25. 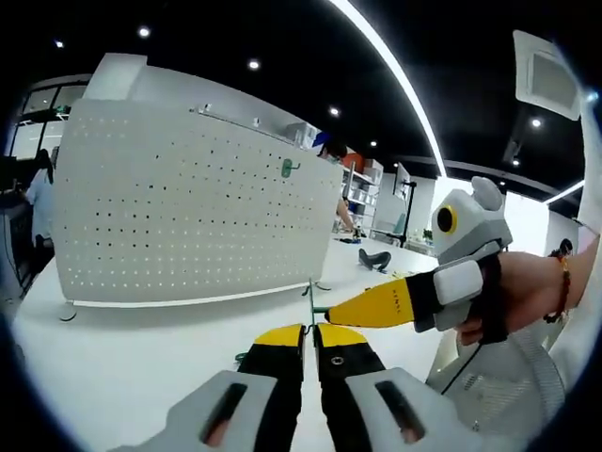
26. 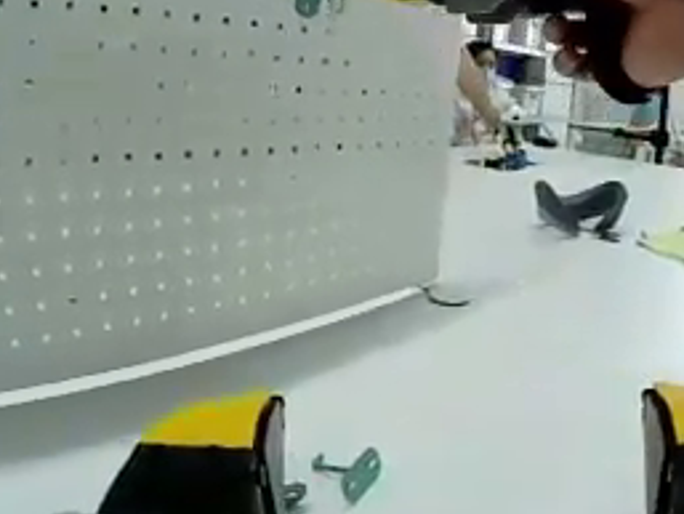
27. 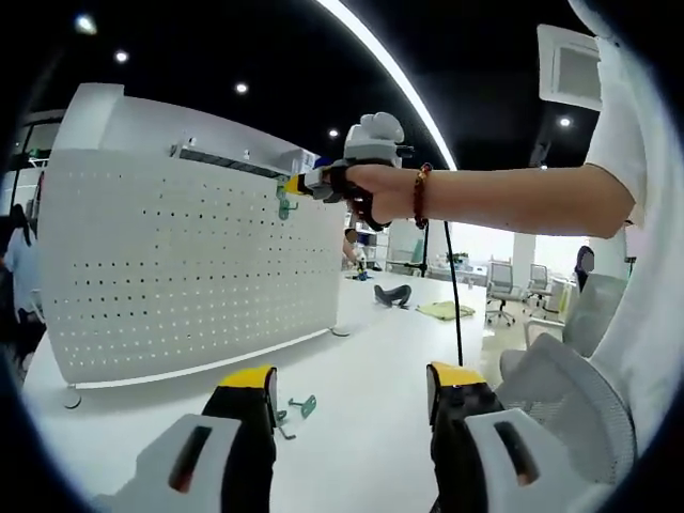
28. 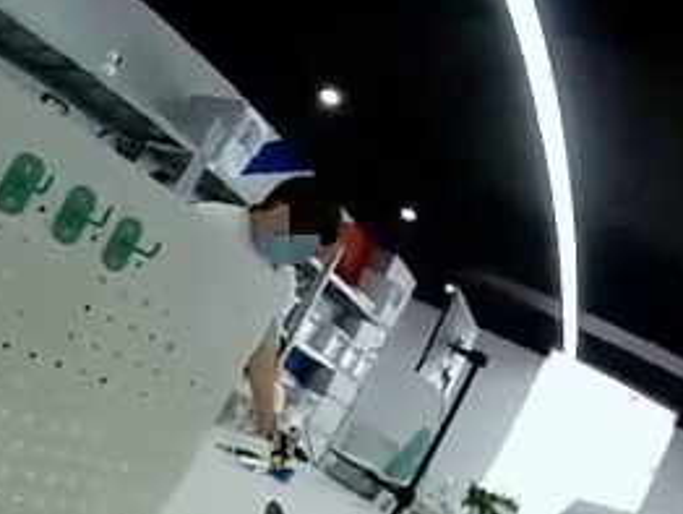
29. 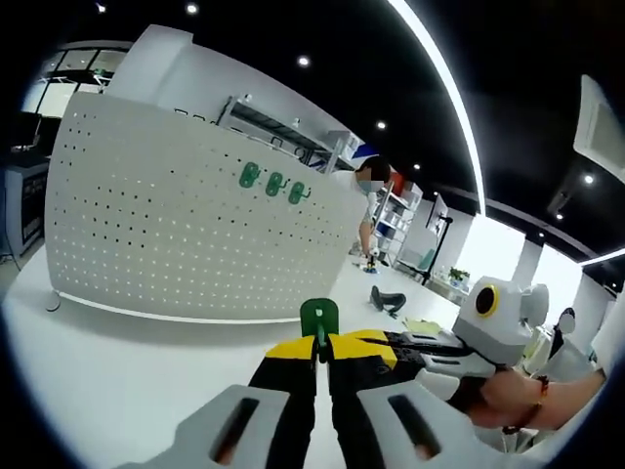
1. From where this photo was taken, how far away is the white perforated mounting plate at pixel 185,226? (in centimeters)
Estimated at 29.0 cm.
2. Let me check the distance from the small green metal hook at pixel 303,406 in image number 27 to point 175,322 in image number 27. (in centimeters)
I get 25.1 cm.
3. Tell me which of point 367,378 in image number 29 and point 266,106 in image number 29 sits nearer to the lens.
The closer one is point 367,378 in image number 29.
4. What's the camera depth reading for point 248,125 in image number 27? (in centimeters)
That's 259.3 cm.
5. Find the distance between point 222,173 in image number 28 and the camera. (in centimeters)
Roughly 303.6 cm from the viewpoint.
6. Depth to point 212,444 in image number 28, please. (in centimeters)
Close to 142.3 cm.
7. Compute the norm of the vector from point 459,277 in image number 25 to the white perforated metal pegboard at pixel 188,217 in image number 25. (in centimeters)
The distance is about 38.4 cm.
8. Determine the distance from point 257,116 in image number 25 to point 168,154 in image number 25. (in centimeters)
I'd say 306.3 cm.
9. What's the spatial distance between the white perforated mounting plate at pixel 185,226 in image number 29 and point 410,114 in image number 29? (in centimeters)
The distance is about 344.4 cm.
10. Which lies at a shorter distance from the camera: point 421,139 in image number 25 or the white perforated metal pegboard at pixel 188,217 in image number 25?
The white perforated metal pegboard at pixel 188,217 in image number 25, it seems.
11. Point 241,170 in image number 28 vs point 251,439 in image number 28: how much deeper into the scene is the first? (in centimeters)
Just about 140.9 cm.
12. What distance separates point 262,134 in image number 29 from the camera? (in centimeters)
Maybe 248.1 cm.
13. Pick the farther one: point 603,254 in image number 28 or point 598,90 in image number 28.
Point 603,254 in image number 28.
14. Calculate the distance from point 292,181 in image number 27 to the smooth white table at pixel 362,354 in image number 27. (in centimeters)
My estimate is 40.4 cm.
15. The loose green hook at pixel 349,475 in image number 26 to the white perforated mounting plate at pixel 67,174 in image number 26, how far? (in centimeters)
Approximately 26.8 cm.
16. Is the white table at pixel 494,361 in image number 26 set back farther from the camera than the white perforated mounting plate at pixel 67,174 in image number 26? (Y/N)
Y
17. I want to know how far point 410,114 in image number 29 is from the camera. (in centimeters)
The depth is 258.7 cm.
